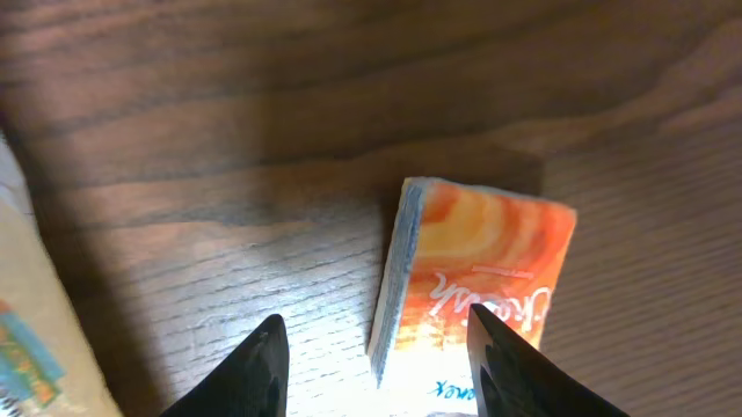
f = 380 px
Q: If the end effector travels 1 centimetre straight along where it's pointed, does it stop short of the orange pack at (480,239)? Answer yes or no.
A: yes
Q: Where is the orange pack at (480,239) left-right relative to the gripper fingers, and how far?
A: right 0.033 metres
